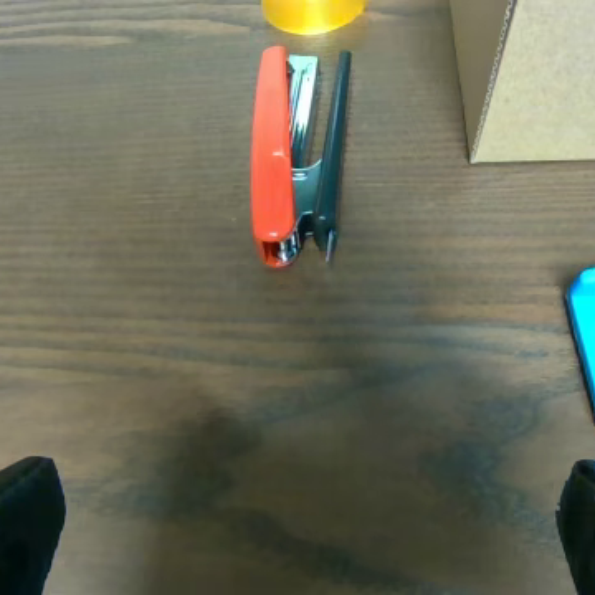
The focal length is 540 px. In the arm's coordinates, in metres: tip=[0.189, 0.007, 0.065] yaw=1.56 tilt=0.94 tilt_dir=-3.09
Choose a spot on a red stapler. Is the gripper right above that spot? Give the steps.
Red stapler: at (293, 187)
Going straight down, the gripper lands at: (322, 525)
Error right in the picture: about -0.009 m
Error up in the picture: about 0.114 m
Picture right, in the arm's axes = (cos(yaw), sin(yaw)) = (cos(1.56), sin(1.56)) = (0.011, 1.000)
Picture up, in the arm's axes = (-sin(yaw), cos(yaw)) = (-1.000, 0.011)
Move = error right * picture right + error up * picture up = -0.009 * (0.011, 1.000) + 0.114 * (-1.000, 0.011) = (-0.114, -0.008) m
Target = tip + move = (0.189, 0.007) + (-0.114, -0.008) = (0.075, -0.001) m
Distance to move = sqrt((-0.114)^2 + (-0.008)^2) = 0.114 m
Lined up (within 0.02 m)? 0.114 >= 0.02, so no
